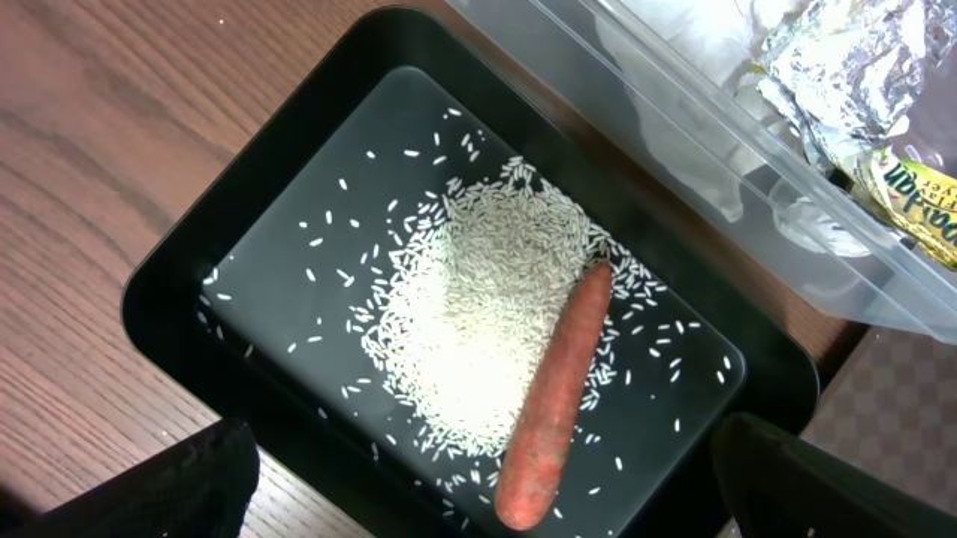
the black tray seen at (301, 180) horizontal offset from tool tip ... 89mm left
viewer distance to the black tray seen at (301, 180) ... 239mm
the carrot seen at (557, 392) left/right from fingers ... 35mm right
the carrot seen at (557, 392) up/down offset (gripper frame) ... 78mm down
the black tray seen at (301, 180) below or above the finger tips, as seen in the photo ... Above
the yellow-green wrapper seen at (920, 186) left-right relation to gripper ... Right
